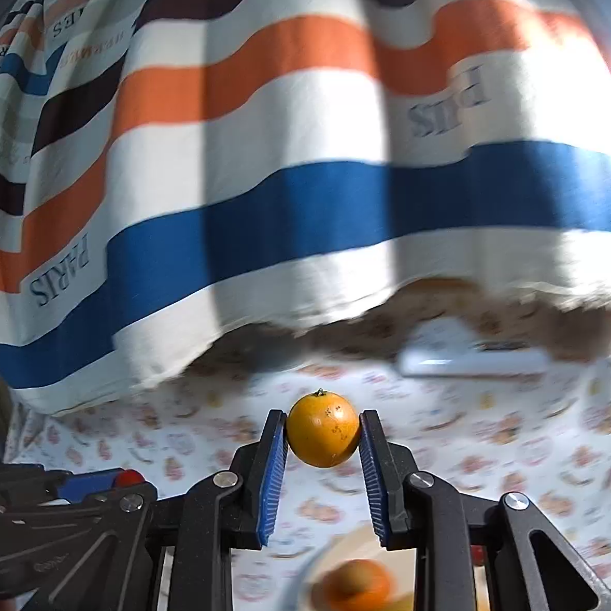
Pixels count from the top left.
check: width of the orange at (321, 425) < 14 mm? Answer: No.
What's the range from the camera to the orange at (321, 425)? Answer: 4 in.
